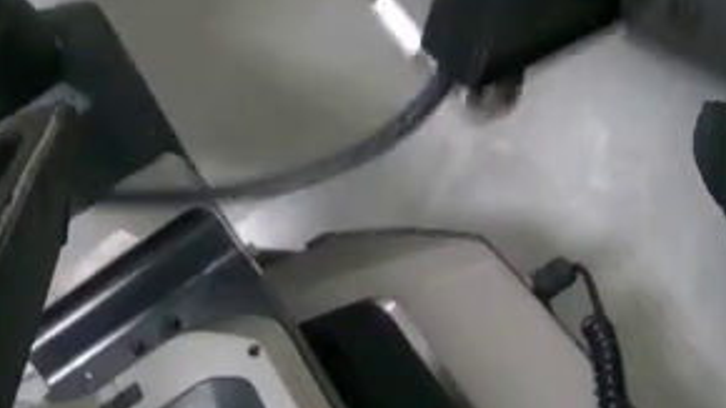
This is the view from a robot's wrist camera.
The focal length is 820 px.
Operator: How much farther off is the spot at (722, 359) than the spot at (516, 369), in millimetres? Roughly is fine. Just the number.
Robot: 199
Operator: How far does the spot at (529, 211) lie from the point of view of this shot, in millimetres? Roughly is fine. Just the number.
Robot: 977
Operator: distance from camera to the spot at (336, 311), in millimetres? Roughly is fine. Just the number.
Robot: 664
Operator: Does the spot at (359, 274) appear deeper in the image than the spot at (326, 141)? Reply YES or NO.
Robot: NO
